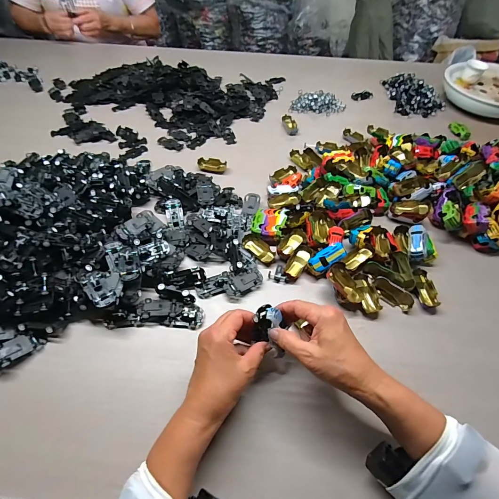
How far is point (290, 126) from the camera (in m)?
0.756
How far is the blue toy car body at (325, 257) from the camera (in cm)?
49.1
